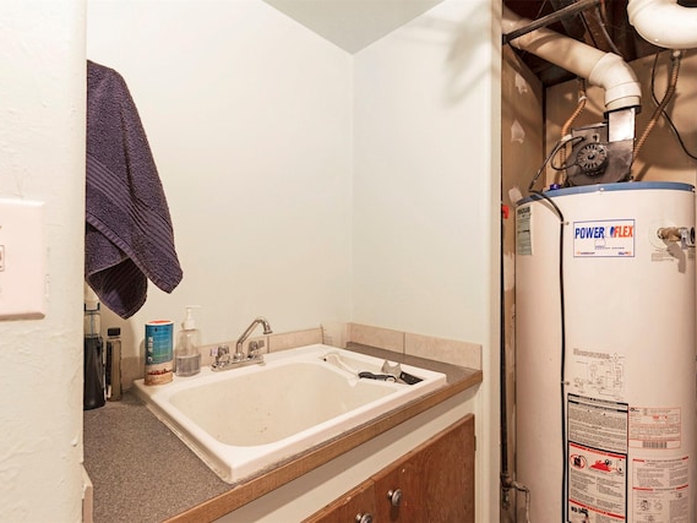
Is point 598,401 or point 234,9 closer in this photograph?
point 598,401

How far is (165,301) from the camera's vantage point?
1052 mm

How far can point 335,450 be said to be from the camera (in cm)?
69

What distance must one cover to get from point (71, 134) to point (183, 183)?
761 mm

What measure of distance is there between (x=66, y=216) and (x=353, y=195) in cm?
129

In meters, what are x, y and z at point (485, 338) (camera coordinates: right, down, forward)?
(0.44, 0.25, 1.14)

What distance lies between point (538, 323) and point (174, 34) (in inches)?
56.3

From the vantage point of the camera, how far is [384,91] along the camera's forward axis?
4.79 feet

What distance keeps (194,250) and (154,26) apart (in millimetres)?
640

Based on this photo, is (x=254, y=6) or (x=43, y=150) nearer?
(x=43, y=150)

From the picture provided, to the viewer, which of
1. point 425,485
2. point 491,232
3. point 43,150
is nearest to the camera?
point 43,150

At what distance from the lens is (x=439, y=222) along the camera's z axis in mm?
1263

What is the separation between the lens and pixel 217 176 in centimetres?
116

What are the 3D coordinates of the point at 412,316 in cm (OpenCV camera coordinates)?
(24, 21, 134)

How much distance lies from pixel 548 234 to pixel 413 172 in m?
0.51

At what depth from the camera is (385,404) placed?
0.83 m

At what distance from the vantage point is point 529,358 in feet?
3.94

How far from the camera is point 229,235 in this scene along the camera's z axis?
119cm

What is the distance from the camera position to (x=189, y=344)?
103 centimetres

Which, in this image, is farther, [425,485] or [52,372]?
[425,485]

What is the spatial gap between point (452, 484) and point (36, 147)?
116 centimetres

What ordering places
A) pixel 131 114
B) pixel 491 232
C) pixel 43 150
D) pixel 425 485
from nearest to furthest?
pixel 43 150 → pixel 131 114 → pixel 425 485 → pixel 491 232

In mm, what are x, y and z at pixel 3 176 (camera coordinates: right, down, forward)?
(-304, -74, 322)
